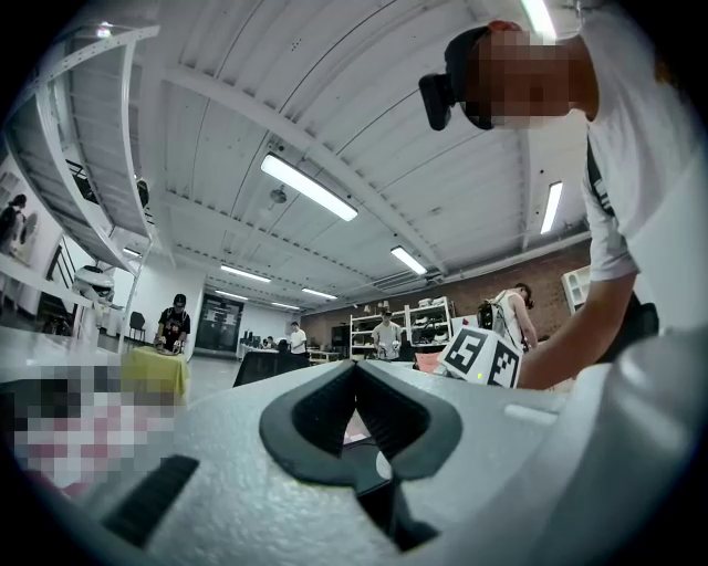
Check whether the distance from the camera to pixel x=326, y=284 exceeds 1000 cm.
No
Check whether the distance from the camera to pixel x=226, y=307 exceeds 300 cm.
Yes
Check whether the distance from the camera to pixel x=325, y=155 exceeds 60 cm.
Yes
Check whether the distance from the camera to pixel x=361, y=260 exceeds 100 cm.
Yes
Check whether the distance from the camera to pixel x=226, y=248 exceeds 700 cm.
No
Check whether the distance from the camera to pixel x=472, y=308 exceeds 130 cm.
Yes
